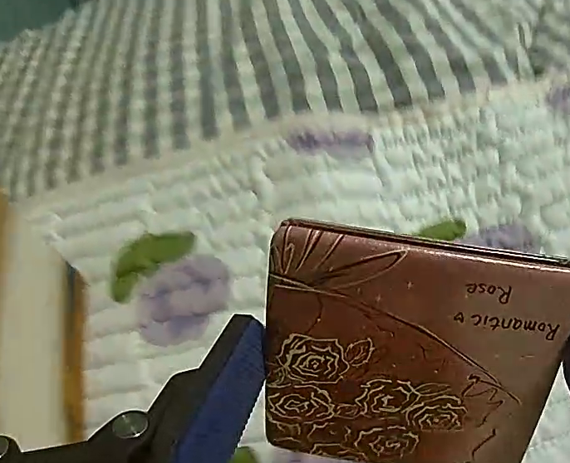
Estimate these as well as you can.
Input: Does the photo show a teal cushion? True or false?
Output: false
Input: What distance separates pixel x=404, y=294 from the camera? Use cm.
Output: The camera is 10.6 centimeters from pixel x=404, y=294.
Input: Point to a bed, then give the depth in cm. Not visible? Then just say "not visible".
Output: x=518, y=162, 23.3 centimeters
